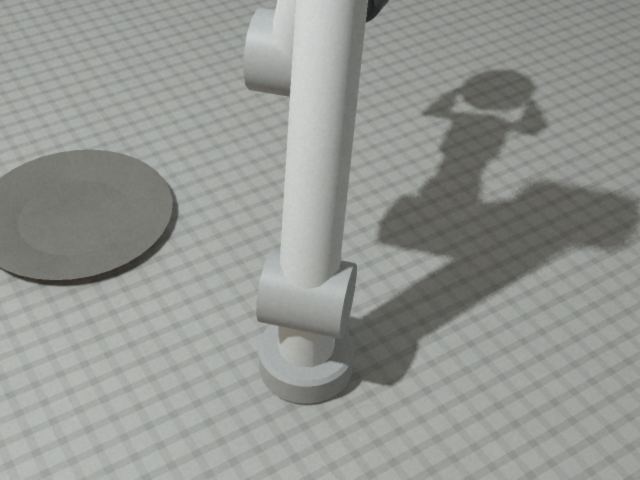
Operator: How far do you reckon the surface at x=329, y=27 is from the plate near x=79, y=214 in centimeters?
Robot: about 50.5 cm
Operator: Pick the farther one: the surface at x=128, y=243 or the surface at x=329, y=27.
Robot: the surface at x=128, y=243
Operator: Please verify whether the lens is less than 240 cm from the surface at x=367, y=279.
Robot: yes
